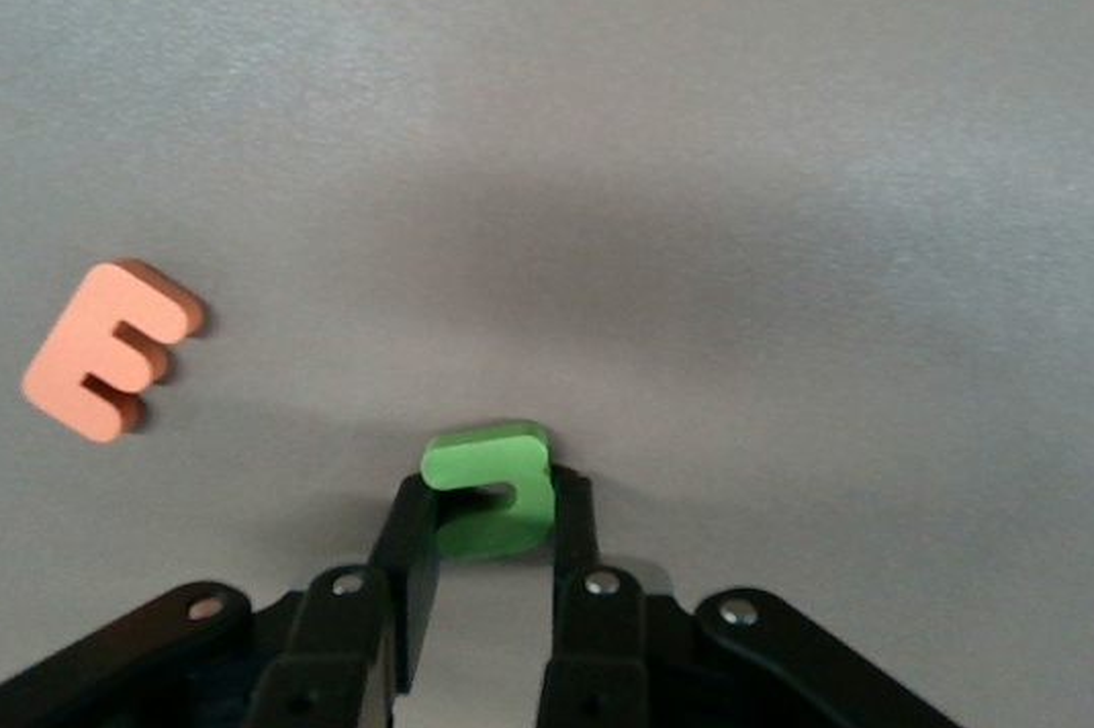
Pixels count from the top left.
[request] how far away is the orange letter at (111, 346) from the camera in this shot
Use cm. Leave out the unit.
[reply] 14.5
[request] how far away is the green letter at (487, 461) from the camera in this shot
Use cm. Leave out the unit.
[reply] 15.0
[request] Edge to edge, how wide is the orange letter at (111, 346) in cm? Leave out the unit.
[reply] 2.1
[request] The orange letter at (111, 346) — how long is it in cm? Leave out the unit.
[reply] 3.3
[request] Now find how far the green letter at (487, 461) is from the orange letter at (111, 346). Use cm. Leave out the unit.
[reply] 7.3
